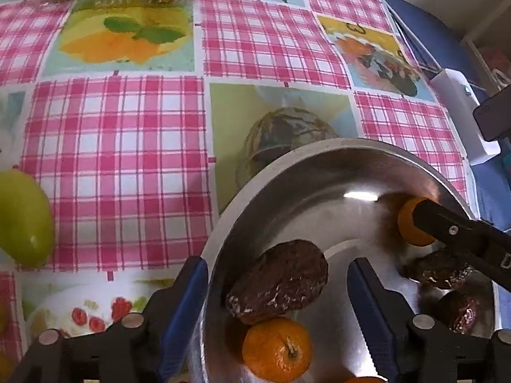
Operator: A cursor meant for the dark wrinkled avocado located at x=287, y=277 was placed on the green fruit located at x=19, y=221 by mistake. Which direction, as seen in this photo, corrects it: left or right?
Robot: Right
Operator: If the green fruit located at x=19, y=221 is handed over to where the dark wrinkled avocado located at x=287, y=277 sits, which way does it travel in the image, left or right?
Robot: Right
